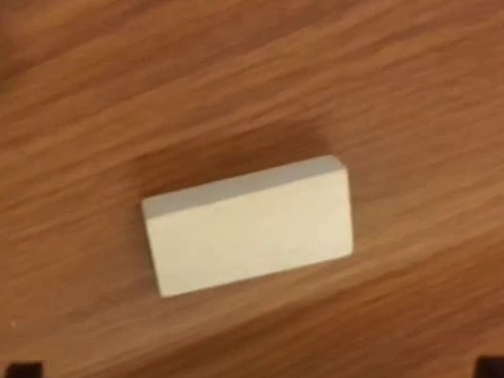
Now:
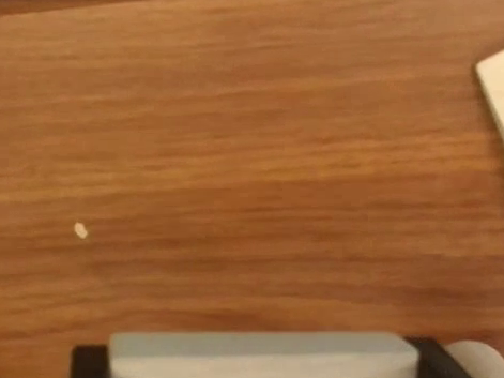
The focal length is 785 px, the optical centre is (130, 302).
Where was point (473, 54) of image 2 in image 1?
out of view
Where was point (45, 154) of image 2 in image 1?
out of view
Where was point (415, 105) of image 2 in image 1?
out of view
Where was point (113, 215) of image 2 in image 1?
out of view
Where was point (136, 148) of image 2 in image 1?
out of view
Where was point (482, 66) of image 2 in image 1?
out of view
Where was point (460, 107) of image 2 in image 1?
out of view
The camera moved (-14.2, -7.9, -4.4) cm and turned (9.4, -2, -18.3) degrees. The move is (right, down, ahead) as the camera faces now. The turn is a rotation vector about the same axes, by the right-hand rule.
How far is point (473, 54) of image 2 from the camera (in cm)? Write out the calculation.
In image 1: out of view, so can't triangulate
Estimated depth ≈ 23.8 cm
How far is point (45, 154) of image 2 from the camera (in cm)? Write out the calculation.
In image 1: out of view, so can't triangulate
Estimated depth ≈ 26.6 cm
